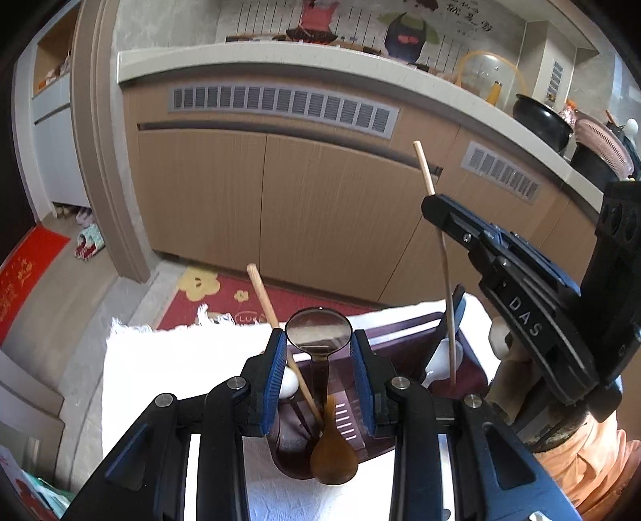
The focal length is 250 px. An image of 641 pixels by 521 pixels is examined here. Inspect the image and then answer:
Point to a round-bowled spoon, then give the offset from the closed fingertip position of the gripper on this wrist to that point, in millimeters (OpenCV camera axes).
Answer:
[319, 327], offset (0, -8, -12)

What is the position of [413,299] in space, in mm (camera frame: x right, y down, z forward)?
(355, 101, 876)

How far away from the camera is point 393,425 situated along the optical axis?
6.6 cm

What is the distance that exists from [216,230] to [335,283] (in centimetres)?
45.0

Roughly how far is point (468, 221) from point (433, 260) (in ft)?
2.179

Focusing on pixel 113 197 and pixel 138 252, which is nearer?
pixel 113 197

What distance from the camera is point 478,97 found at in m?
0.355

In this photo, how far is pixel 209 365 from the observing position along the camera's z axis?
0.241m

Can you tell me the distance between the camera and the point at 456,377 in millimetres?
190

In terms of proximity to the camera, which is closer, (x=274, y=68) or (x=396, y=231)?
(x=274, y=68)

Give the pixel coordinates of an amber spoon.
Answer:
(333,461)

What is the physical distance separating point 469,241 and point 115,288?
118.1 cm

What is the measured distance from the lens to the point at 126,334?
0.768 feet

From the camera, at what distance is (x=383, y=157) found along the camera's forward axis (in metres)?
0.535

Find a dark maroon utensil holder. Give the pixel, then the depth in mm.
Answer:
[405, 325], 201 mm

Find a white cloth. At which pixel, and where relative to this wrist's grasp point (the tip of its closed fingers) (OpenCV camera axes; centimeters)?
(168, 373), offset (-16.6, 7.6, 9.1)

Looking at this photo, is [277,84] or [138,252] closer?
[277,84]

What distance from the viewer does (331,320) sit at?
12.0 cm

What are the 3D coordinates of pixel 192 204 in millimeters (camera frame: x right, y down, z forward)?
(-406, -219, 700)

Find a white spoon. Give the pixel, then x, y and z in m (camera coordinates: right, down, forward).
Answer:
[443, 357], at (0.115, 0.078, 0.198)

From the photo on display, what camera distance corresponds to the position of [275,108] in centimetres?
47.7

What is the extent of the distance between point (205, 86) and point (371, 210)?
0.556 meters
